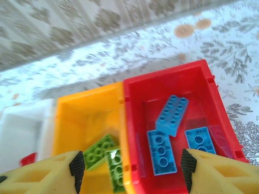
Estimate the sideways and vertical offset of the red container at (202, 70) from the gripper's line of sight. (Unit: inches) Positive means left and down.

[-3.7, -0.6]

For the red lego at (27, 158), what's the left/right correction for the gripper? (Unit: inches) Use signs: + is left.

+7.4

Which of the yellow-orange container at (87, 111) and the white container at (20, 129) has the smaller distance to the fingertips?

yellow-orange container

Camera-to-red container at (202, 70) range? (Unit: inches)

8.1

If the gripper moves 2.7 inches in the direction it points, is it still short of the red lego at (27, 158), or not? (yes/no)

Yes.

Where is the red lego at (27, 158) vertically relative to where my hand is pointing, in the wrist camera image? (Unit: inches) Use signs: + is down.

+5.9

